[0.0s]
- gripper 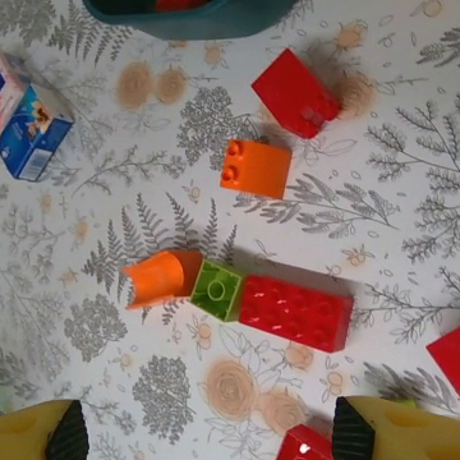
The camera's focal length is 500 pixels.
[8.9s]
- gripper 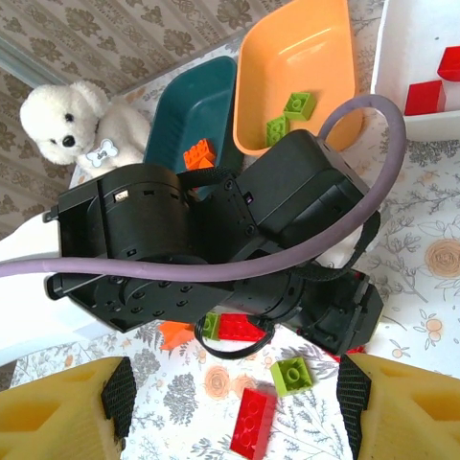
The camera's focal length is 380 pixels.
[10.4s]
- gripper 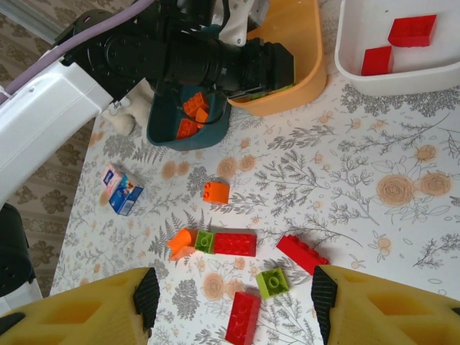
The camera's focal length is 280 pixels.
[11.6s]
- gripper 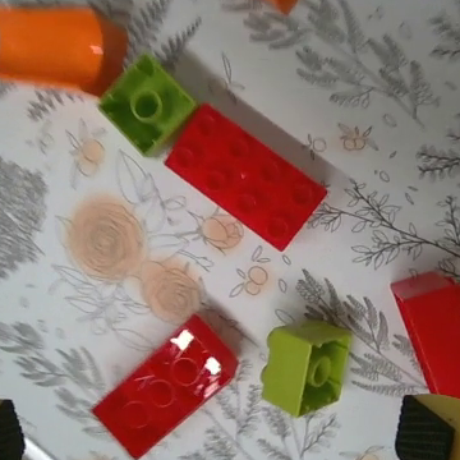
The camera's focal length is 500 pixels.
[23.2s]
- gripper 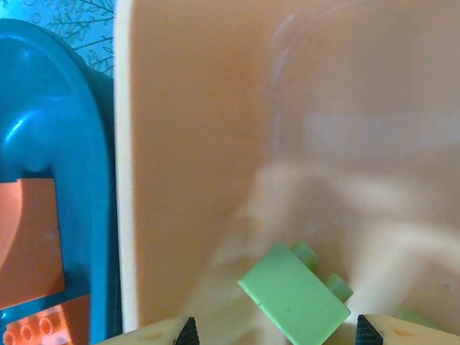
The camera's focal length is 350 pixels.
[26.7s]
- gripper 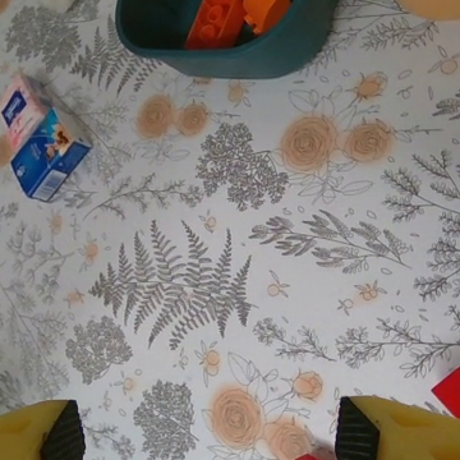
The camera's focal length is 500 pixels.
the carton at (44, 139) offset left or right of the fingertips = 5.8 in left
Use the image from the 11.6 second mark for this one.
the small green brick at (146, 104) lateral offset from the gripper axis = 1.0 in left
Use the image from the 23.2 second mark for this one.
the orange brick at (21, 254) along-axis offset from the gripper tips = 3.1 in
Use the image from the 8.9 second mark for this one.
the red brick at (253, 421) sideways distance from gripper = 0.9 in right
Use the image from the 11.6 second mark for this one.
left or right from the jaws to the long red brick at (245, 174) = right
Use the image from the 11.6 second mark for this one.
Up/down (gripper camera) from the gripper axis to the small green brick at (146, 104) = up
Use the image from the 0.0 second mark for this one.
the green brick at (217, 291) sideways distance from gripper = 0.4 in right
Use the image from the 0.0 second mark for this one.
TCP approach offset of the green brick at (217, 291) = 8.3 in
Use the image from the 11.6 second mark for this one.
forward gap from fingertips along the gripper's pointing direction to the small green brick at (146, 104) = 5.7 in
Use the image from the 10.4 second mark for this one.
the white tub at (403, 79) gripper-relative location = 7.7 in right; 1.3 in up; 10.2 in forward
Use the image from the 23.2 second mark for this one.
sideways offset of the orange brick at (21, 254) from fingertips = 5.1 in left
